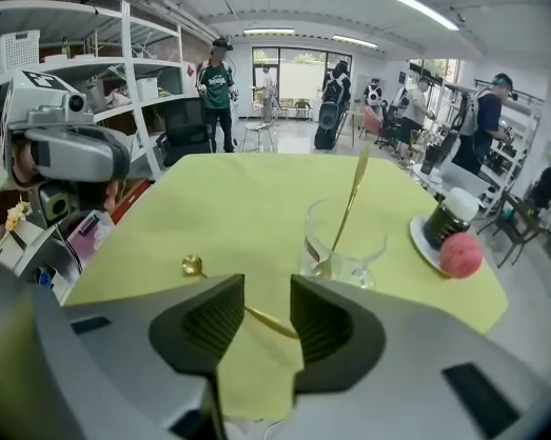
Operator: Depth of point [391, 146] minus depth of point [228, 175] (centimetres)? Answer in JSON.
Robot: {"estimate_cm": 254.9}
Operator: Would you say the cup seen at [342, 242] or point [308, 282] is farther from the camera? Answer in JSON.
Robot: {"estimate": "cup seen at [342, 242]"}
Operator: Is point [303, 114] nearer to the point the photo was taken from than the flat spoon seen at [263, 318]? Answer in JSON.
Robot: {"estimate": false}
Operator: Between point [161, 98] and point [290, 121], which is at greater depth? Answer in JSON.
Robot: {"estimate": "point [290, 121]"}
Operator: distance from camera to point [354, 70] (centimetres)? Answer in JSON.
Robot: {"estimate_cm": 281.7}
Operator: Roughly how far is the flat spoon seen at [263, 318] from the cup seen at [342, 242] in the actual scene (centimetres)? Answer in JSON.
Robot: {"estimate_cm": 16.3}
Operator: Using depth, how far is point [354, 70] from point [308, 282] (centimetres)? Answer in JSON.
Robot: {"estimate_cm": 515.9}
